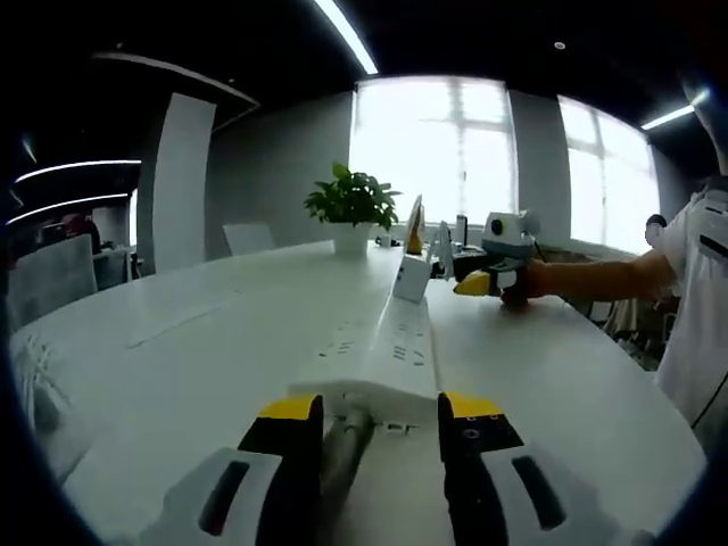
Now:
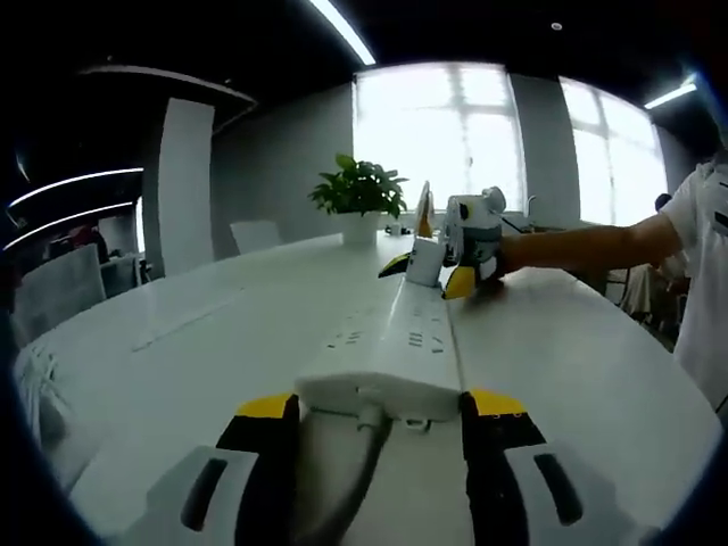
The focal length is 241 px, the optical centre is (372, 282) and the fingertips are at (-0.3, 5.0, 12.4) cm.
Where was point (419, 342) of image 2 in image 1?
[402, 355]
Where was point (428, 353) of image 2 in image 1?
[410, 365]
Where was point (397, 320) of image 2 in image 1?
[384, 333]
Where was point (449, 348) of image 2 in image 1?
[429, 362]
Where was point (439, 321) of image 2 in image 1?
[423, 336]
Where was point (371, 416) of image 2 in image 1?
[356, 419]
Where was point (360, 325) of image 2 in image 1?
[349, 336]
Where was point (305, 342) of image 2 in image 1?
[297, 350]
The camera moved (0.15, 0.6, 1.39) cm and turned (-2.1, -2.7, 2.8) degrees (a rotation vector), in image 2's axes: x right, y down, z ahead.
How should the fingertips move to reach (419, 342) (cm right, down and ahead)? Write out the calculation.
In image 1: (402, 355)
Lens distortion: small
With the camera's turn undone = (402, 355) rotated by (2.1, 2.7, -2.8) degrees = (417, 344)
Parallax in x = 417 - 419 = -2 px, too small to triangulate
Depth ≈ 13.9 cm
Right of the camera ≈ 2.8 cm
Down from the camera ≈ 3.6 cm
From the fingertips = (right, down, depth) - fingertips = (2.8, 3.6, 13.9) - (-0.3, 5.0, 12.4) = (3.1, -1.4, 1.5) cm
If I closed now, would that point be between the fingertips? maybe
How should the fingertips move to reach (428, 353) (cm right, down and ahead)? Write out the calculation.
In image 1: (410, 365)
Lens distortion: small
With the camera's turn undone = (410, 365) rotated by (2.1, 2.7, -2.8) degrees = (425, 354)
Parallax in x = 425 - 428 = -3 px, too small to triangulate
Depth ≈ 13.0 cm
Right of the camera ≈ 3.1 cm
Down from the camera ≈ 4.0 cm
From the fingertips = (right, down, depth) - fingertips = (3.1, 4.0, 13.0) - (-0.3, 5.0, 12.4) = (3.4, -1.0, 0.6) cm
If I closed now, would that point be between the fingertips? maybe
